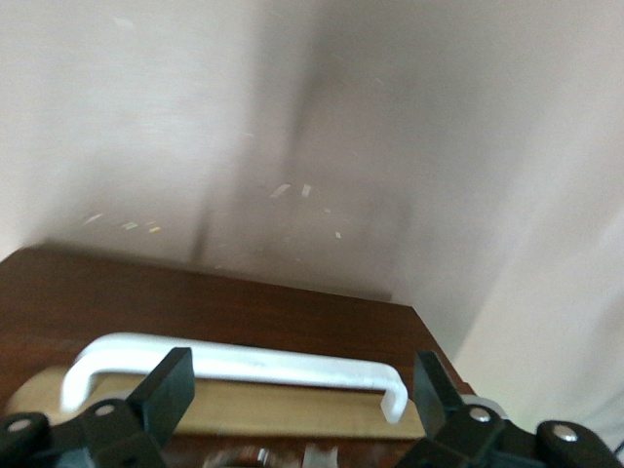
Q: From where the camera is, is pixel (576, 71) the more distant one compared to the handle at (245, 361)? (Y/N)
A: Y.
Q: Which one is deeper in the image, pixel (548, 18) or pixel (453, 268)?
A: Pixel (453, 268).
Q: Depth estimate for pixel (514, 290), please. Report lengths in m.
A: 0.397 meters.
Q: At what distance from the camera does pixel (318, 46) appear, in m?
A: 0.268 meters.
